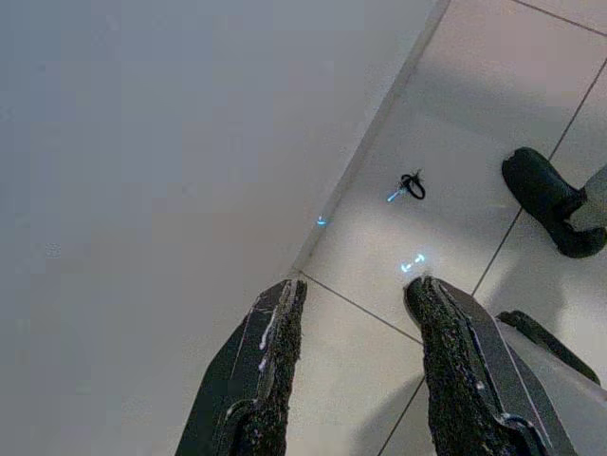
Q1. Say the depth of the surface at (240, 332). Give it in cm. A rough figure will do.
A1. 8 cm or so.

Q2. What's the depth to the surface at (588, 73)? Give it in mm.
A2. It's 629 mm away.

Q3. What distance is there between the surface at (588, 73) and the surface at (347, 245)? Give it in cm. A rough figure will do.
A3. That's roughly 48 cm.

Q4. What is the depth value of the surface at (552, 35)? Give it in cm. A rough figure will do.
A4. 64 cm or so.

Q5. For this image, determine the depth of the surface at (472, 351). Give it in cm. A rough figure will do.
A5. The surface at (472, 351) sits about 8 cm away.

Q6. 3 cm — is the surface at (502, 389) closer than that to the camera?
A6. no

